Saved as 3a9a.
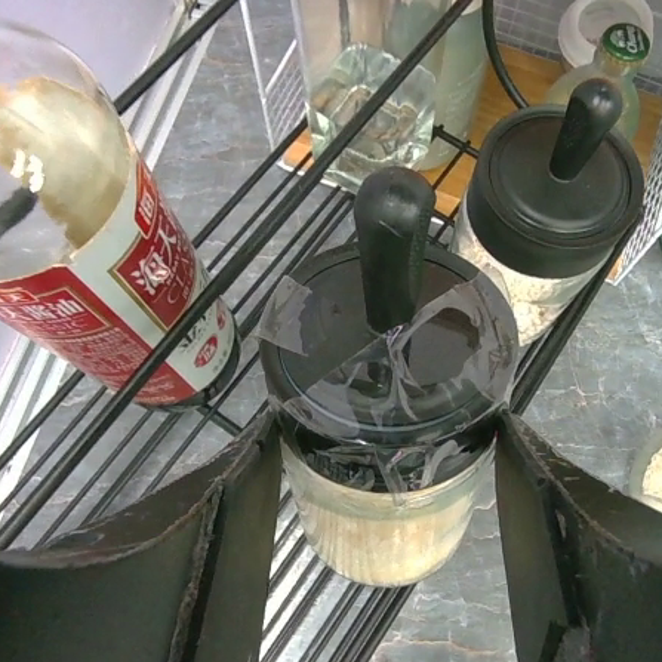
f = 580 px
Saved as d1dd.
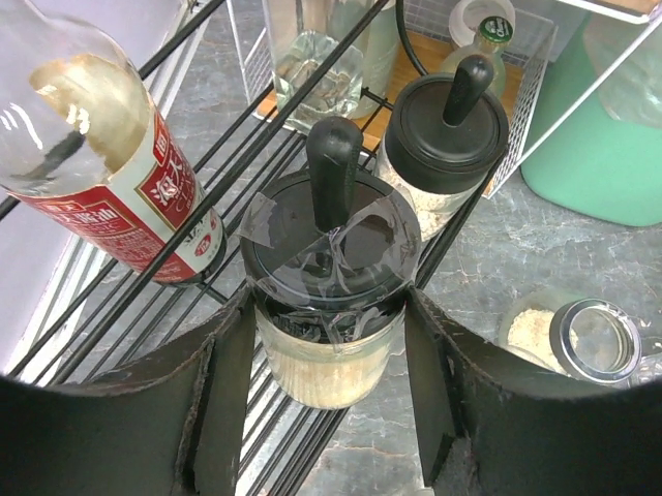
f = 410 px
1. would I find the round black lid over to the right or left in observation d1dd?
Right
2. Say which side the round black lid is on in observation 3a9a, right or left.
Right
